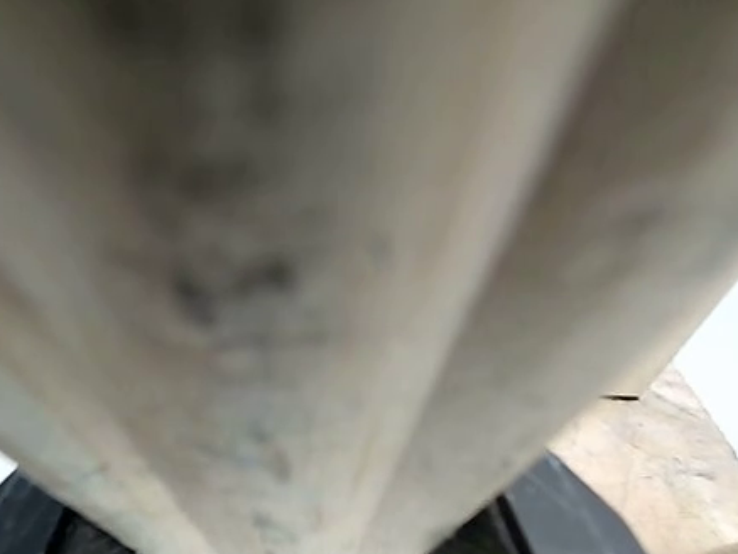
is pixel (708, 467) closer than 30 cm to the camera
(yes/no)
Yes.
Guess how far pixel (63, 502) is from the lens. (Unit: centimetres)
6
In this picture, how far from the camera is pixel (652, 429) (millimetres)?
183
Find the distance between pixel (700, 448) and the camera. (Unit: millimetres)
183
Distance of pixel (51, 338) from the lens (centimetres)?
4
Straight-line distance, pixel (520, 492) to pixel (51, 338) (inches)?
2
